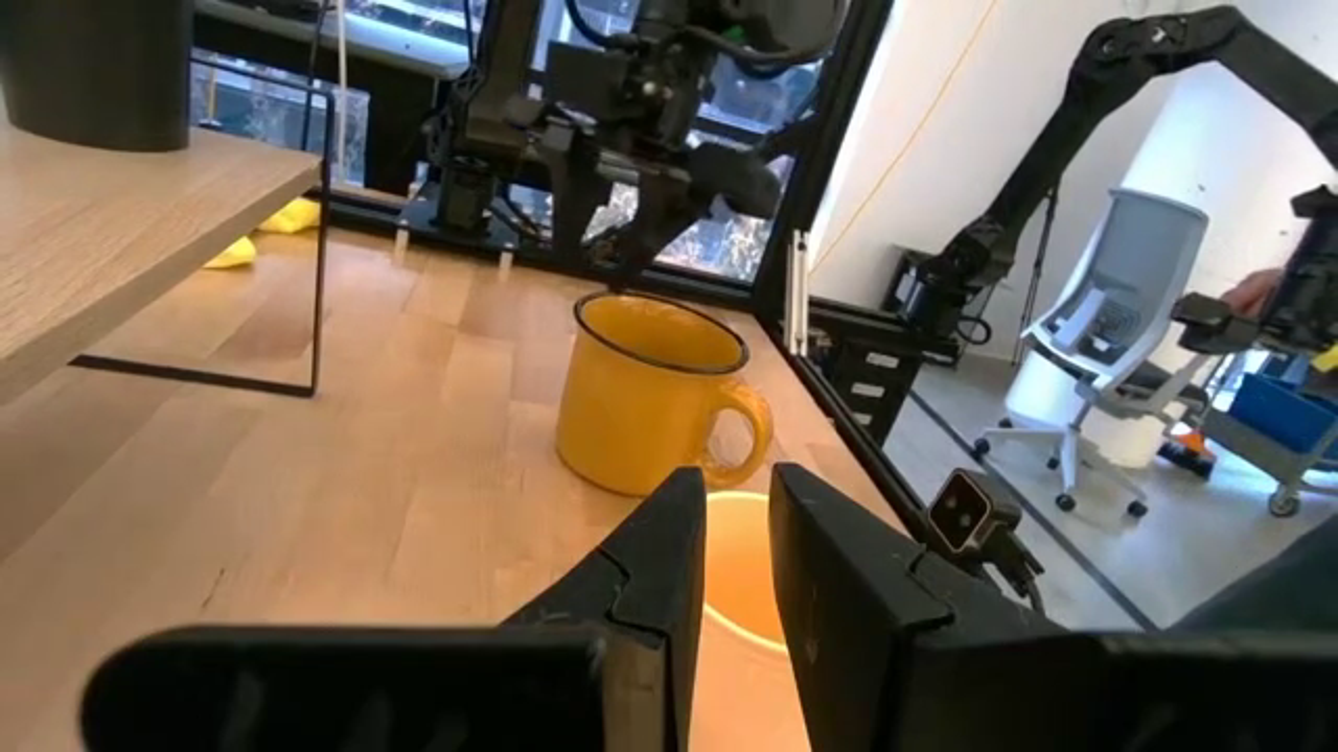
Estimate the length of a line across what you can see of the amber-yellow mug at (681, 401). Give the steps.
True size ≈ 12.6 cm
Endpoints: (566, 384), (770, 415)
Size in the image = √((770 − 566)² + (415 − 384)²) = 206 px
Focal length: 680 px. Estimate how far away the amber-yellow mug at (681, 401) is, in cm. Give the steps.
Depth = focal length × true size / size in the image = 680 × 12.6 / 206 = 41.6 cm
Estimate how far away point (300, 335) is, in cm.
49.2
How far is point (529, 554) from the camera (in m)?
0.357
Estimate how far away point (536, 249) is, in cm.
75.5
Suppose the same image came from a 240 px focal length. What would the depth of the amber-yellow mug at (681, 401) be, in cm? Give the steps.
Depth = focal length × true size / size in the image = 240 × 12.6 / 206 = 14.7 cm
